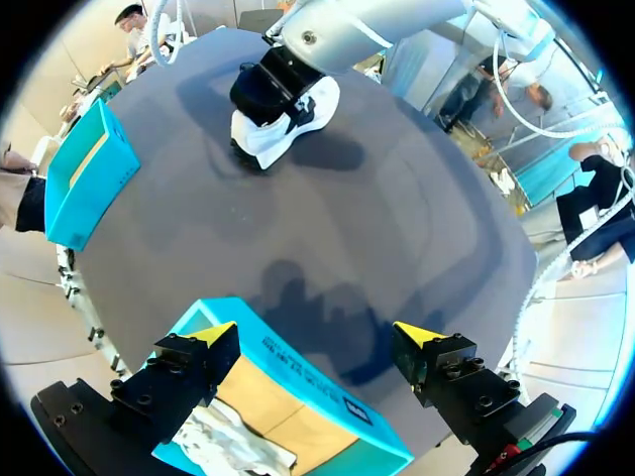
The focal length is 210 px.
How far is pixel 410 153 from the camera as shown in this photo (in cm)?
43.1

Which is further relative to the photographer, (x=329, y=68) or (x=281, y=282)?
(x=281, y=282)

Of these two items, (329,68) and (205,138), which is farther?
(205,138)

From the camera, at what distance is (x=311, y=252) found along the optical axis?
358mm

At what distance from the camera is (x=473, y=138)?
153.9cm

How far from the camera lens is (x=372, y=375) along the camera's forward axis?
0.314m

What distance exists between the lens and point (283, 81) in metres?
0.206

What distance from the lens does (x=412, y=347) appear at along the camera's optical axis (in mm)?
86

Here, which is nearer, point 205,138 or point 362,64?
point 205,138

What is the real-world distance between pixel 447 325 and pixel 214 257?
1.522 feet

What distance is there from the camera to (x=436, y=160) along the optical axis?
17.16 inches

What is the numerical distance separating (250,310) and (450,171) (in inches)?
20.84

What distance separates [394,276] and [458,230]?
0.199 metres

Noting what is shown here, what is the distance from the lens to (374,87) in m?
0.484

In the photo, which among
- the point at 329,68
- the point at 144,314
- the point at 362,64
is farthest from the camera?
the point at 362,64

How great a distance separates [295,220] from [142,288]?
33.8 cm

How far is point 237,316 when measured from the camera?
25.0 cm

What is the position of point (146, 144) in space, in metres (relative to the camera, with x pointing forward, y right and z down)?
(0.385, -0.444, -0.249)

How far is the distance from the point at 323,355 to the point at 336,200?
274 mm

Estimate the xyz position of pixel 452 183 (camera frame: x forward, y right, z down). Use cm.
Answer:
(42.6, 32.3, -13.4)

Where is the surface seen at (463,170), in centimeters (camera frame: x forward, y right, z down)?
(44.1, 38.0, -17.8)

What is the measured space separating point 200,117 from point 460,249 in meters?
0.684

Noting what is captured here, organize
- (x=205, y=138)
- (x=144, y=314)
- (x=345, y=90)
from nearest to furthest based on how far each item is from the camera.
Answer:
(x=144, y=314) < (x=205, y=138) < (x=345, y=90)
